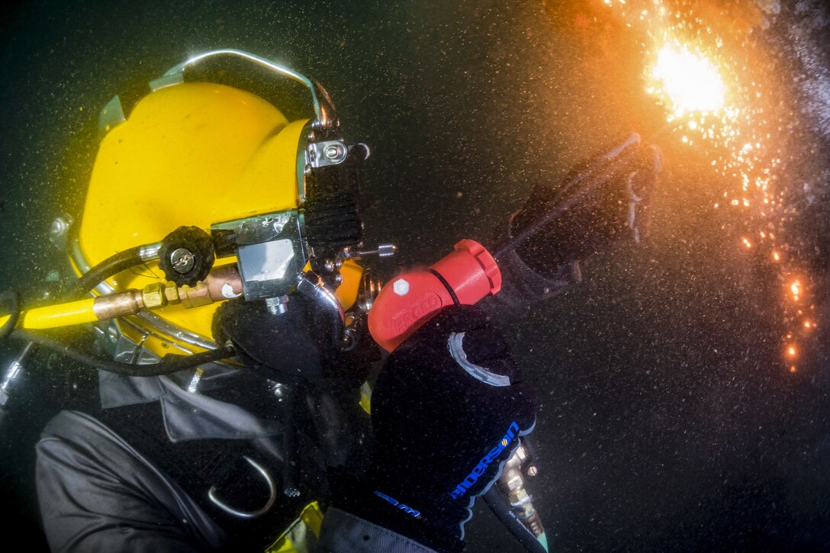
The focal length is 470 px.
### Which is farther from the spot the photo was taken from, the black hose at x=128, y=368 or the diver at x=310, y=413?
diver

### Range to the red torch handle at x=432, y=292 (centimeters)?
55.9

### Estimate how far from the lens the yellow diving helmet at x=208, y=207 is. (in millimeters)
524

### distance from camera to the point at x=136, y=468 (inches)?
23.2

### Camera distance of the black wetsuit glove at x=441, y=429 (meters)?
0.523

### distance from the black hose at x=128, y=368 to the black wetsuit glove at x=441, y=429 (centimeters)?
34.8

